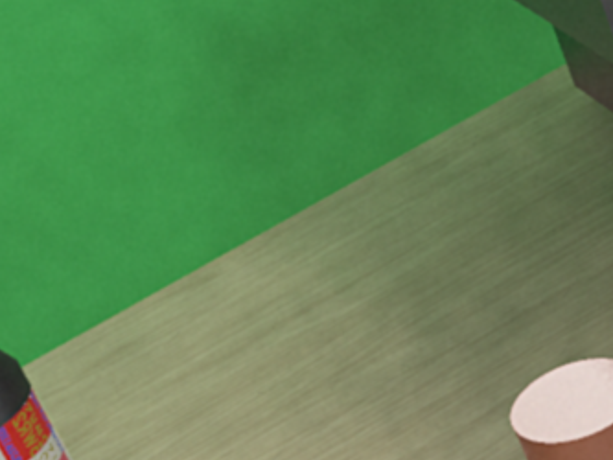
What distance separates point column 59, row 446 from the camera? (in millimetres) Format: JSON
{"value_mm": 800}
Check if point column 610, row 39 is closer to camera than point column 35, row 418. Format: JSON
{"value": true}
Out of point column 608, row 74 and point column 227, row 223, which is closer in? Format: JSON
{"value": "point column 608, row 74"}
